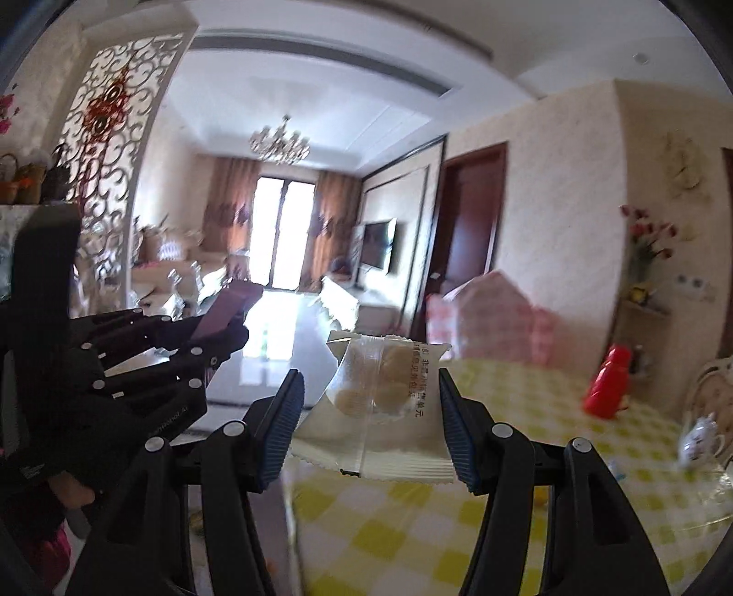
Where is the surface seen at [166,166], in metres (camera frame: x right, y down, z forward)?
(-2.920, -1.995, 2.948)

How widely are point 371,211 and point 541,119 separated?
3529 millimetres

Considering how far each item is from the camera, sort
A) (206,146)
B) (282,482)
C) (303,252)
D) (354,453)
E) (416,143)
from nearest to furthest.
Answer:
(354,453), (282,482), (416,143), (206,146), (303,252)

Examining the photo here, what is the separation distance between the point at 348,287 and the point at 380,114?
98.90 inches

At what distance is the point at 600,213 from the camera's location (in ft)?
3.56

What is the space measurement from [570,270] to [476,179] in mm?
1382

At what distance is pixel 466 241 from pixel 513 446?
8.446ft

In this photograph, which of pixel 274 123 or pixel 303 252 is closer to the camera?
pixel 274 123

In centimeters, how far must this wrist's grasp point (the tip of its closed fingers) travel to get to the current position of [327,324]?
379.6

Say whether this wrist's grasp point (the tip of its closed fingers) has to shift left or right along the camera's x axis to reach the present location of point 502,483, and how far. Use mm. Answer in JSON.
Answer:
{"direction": "right", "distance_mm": 30}

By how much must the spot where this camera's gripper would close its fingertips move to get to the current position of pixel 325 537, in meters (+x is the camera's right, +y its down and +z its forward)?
(-0.056, 0.258, 0.136)

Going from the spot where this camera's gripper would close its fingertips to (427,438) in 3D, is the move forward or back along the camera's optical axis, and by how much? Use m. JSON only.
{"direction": "back", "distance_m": 0.031}

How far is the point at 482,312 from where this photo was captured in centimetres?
139.4

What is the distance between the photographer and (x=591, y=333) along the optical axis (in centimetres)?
114.8

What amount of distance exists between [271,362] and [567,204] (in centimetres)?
261.3

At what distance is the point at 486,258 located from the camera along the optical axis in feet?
7.02

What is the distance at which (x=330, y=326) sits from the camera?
3850 mm

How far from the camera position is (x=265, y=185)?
483.5 centimetres

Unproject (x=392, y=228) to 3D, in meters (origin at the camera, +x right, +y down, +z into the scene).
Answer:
(0.324, -1.015, 3.679)

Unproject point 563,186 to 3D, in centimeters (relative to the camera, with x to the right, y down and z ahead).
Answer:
(120.3, -72.8, 132.1)

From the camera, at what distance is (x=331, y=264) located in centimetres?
542.6

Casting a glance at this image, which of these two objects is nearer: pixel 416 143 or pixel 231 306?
pixel 231 306

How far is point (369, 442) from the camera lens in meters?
0.10

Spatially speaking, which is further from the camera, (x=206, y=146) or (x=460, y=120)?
(x=206, y=146)

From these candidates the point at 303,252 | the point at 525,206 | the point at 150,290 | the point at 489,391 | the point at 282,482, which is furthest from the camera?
the point at 303,252

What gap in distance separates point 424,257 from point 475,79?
1.86 m

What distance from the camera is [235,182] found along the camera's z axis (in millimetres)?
4611
